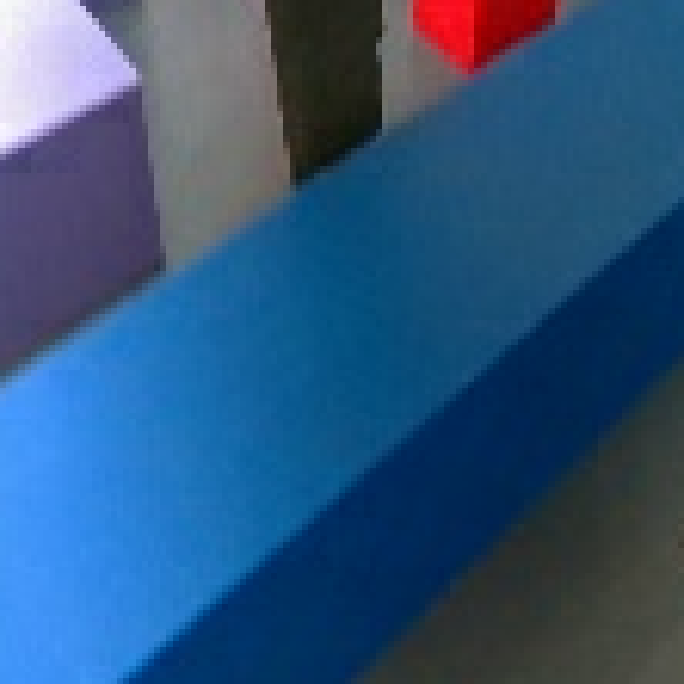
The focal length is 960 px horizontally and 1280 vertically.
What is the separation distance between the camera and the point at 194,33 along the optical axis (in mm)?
235

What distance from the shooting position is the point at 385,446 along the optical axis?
0.398 feet

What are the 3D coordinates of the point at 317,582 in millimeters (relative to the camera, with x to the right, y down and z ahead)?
(-3, 23, 123)

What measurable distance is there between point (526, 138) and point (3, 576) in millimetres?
91

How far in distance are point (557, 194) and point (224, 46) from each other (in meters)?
0.11

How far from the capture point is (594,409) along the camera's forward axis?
161 millimetres

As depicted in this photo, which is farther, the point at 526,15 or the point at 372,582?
the point at 526,15

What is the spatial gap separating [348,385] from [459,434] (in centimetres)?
1.7

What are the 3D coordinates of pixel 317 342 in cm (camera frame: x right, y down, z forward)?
(-0.3, 0.0, 13.1)

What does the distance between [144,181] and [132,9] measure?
6.9 cm

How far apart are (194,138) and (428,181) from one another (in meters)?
0.08

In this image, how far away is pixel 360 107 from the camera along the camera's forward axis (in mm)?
174

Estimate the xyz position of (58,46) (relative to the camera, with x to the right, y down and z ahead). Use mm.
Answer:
(-48, -37, 178)

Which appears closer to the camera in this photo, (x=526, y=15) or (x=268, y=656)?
(x=268, y=656)

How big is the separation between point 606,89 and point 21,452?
0.10 m

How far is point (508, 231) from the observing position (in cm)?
14.2

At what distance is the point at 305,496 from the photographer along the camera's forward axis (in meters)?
0.12

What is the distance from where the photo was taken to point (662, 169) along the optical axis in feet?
0.49

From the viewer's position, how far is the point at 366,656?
0.14 m

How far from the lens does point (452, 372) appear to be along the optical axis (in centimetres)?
12.8
